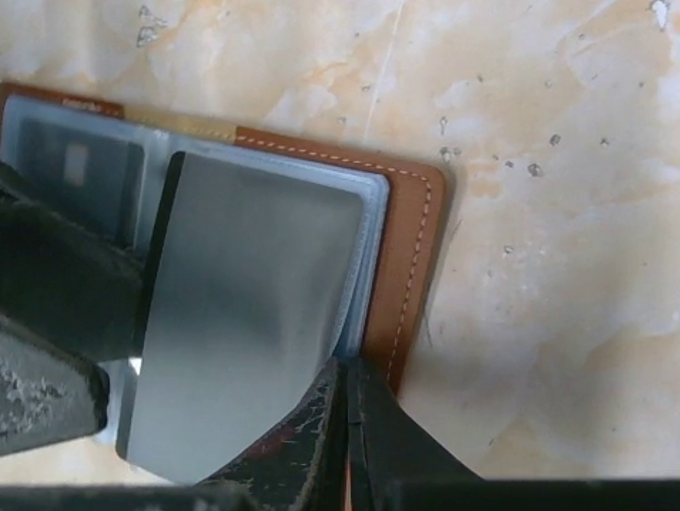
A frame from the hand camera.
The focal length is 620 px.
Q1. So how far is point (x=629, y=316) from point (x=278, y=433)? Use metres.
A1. Estimated: 0.078 meters.

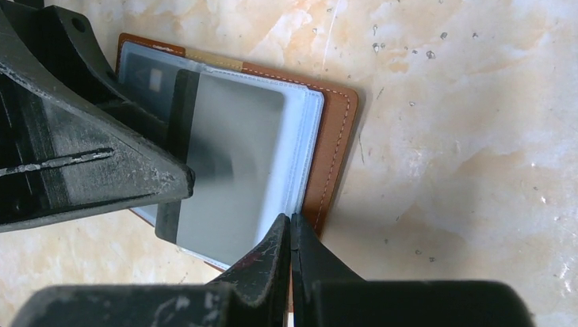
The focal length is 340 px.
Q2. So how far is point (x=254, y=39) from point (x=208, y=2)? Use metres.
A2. Estimated: 0.037 meters.

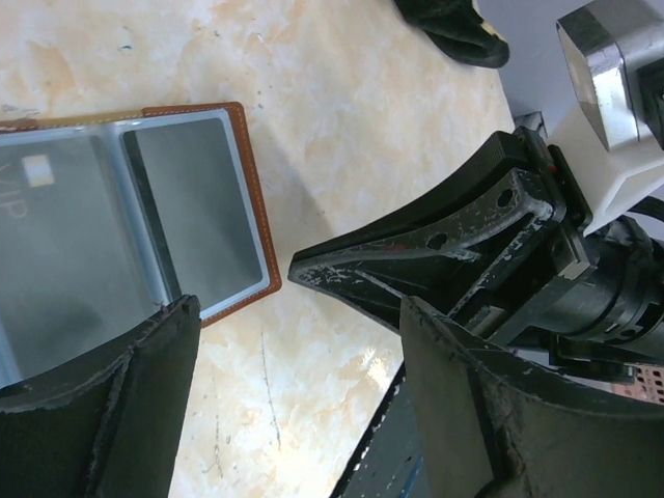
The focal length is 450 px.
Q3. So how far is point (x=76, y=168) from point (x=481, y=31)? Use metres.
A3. Estimated: 0.361 meters.

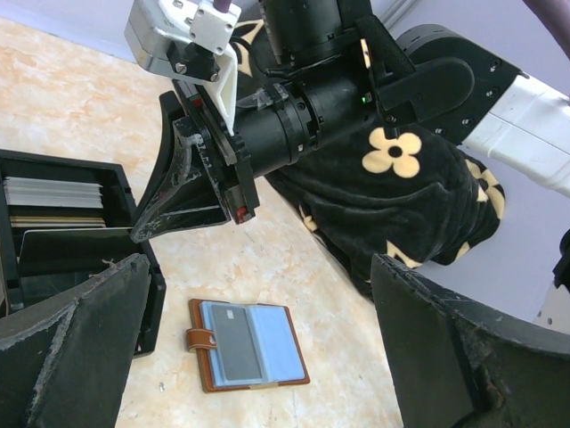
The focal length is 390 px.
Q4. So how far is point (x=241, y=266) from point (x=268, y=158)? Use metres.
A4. Estimated: 0.296 meters.

